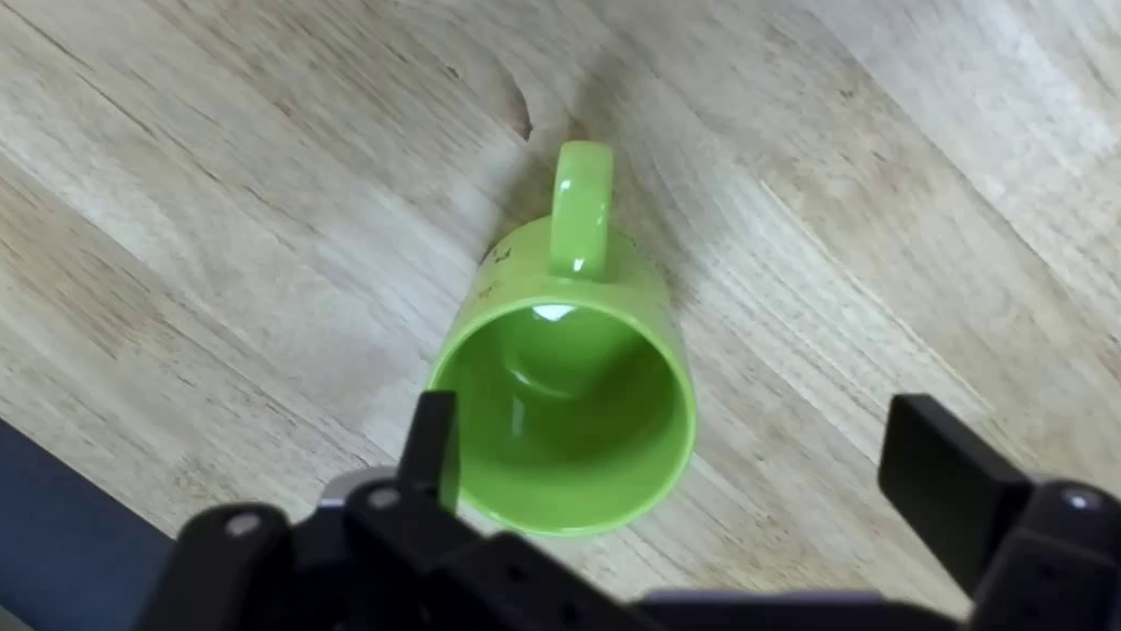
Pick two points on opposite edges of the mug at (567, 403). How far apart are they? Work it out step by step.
True size ≈ 11.0 cm
Edges: (515, 231), (606, 529)
Size in the image = √((606 − 515)² + (529 − 231)²) = 312 px
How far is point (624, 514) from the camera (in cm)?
25.5
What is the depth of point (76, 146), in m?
0.32
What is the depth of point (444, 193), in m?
0.32
